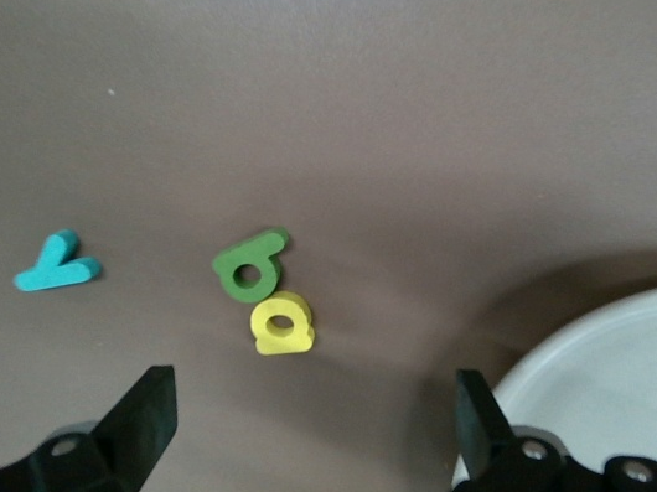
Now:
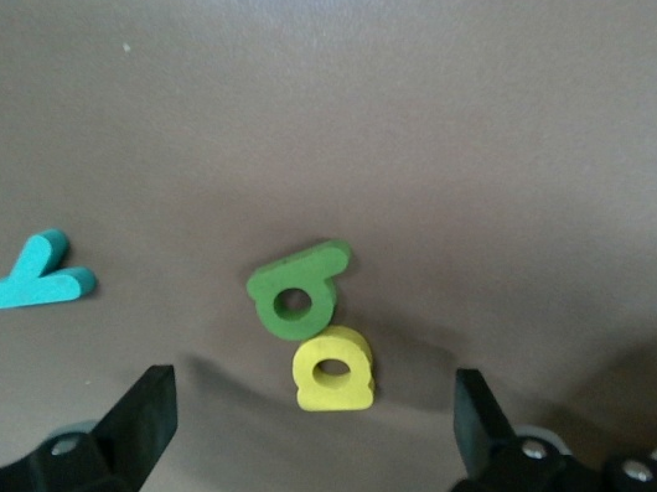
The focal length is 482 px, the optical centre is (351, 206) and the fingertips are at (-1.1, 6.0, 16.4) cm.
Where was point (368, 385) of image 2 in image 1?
[307, 333]
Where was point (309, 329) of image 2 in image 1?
[260, 293]
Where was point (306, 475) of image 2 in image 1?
[268, 403]
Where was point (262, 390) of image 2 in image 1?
[229, 341]
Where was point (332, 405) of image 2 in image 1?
[282, 350]
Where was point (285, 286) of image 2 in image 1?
[241, 263]
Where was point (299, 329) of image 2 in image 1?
[253, 294]
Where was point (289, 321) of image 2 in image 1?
[245, 289]
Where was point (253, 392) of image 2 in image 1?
[223, 342]
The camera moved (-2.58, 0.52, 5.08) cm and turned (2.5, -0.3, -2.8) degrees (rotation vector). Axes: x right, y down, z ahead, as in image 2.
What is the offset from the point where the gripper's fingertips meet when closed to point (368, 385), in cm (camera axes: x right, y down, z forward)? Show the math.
Match in image 1: (307, 333)
Lens distortion: small
Corrected for the turn = (307, 333) rotated by (-2.5, 0.3, 2.8) degrees = (302, 353)
Shift in x = 302 - 368 = -66 px
Pixels from centre = 302 - 351 = -49 px
Depth = (focal length * move right - pixels from centre * move ahead) / shift = (482 * (-2.58) - (-49) * 5.08) / (-66) = (-1243.56 - (-248.92)) / (-66) = -994.64 / (-66) = 15.1 cm
Right of the camera = (x - centre x) * depth / focal length = (368 - 351) * 15.1 / 482 = 0.5 cm
Down from the camera = (y - centre y) * depth / focal length = (385 - 206) * 15.1 / 482 = 5.6 cm
Offset = (right, down, depth) - fingertips = (0.5, 5.6, 15.1) - (-1.1, 6.0, 16.4) = (1.6, -0.4, -1.3) cm
Would closing now pinch that exact spot? yes
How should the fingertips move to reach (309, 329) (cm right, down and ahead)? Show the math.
Match in image 1: (260, 293)
Lens distortion: small
Corrected for the turn = (260, 293) rotated by (-2.5, 0.3, 2.8) degrees = (257, 310)
Shift in x = 257 - 309 = -52 px
Pixels from centre = 257 - 351 = -94 px
Depth = (focal length * move right - pixels from centre * move ahead) / shift = (482 * (-2.58) - (-94) * 5.08) / (-52) = (-1243.56 - (-477.52)) / (-52) = -766.04 / (-52) = 14.7 cm
Right of the camera = (x - centre x) * depth / focal length = (309 - 351) * 14.7 / 482 = -1.3 cm
Down from the camera = (y - centre y) * depth / focal length = (329 - 206) * 14.7 / 482 = 3.8 cm
Offset = (right, down, depth) - fingertips = (-1.3, 3.8, 14.7) - (-1.1, 6.0, 16.4) = (-0.2, -2.2, -1.7) cm
Would closing now pinch that exact spot? no
